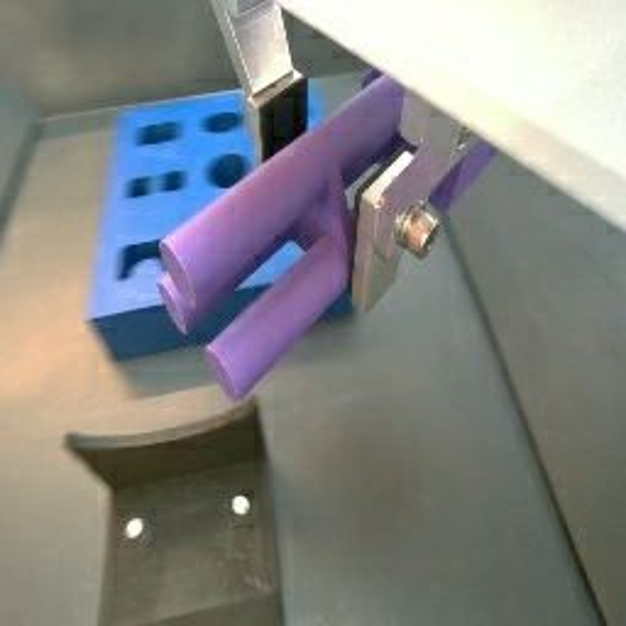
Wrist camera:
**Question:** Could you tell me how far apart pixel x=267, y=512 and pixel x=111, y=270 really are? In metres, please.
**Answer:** Approximately 0.203 metres

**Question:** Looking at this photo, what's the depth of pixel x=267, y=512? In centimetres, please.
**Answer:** Approximately 27.6 centimetres

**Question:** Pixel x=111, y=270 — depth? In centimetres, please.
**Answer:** Approximately 32.8 centimetres

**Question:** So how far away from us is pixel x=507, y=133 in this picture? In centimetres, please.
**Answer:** Approximately 6.3 centimetres

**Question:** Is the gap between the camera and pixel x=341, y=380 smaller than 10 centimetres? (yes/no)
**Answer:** No

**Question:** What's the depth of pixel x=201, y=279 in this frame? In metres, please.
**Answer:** Approximately 0.096 metres

